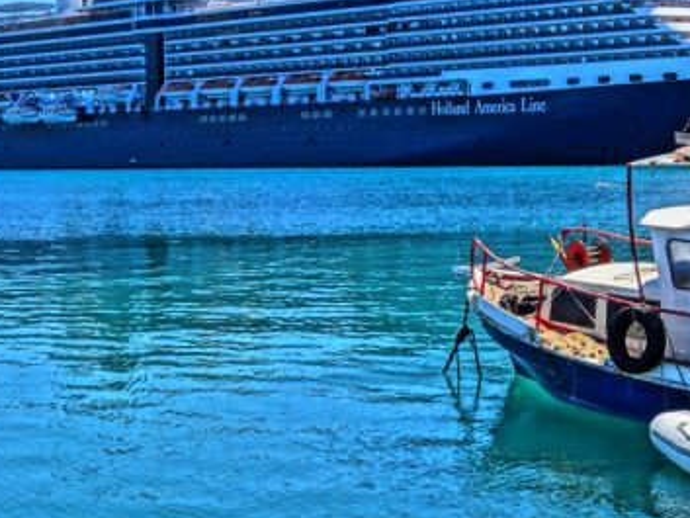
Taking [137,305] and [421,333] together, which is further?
[137,305]

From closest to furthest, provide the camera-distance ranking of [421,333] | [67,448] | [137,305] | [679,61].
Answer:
[67,448]
[421,333]
[137,305]
[679,61]

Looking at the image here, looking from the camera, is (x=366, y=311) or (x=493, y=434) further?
(x=366, y=311)

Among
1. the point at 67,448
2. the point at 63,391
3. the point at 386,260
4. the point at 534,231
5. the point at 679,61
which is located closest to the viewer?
the point at 67,448

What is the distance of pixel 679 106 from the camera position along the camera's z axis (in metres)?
78.1

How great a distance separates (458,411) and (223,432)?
3.24 metres

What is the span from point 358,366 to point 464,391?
238 centimetres

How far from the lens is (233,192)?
72152mm

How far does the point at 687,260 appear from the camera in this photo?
15085 millimetres

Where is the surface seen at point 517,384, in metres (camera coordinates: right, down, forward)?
(2.57, 1.86, 18.61)

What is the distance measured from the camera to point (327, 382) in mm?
19140

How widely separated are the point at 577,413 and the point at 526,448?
152 centimetres

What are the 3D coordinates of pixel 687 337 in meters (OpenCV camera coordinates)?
(4.19, 0.96, 15.17)

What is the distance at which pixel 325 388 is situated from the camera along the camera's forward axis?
18736 mm

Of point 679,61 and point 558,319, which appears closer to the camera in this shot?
point 558,319

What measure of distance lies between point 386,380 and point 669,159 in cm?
575

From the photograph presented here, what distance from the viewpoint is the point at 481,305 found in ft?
59.8

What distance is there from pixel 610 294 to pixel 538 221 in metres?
27.9

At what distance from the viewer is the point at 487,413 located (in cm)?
1716

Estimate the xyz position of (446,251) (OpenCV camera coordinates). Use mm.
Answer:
(2983, -229, 36487)

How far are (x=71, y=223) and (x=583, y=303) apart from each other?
125ft

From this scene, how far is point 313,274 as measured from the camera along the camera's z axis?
32652 millimetres

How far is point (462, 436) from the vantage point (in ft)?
52.3
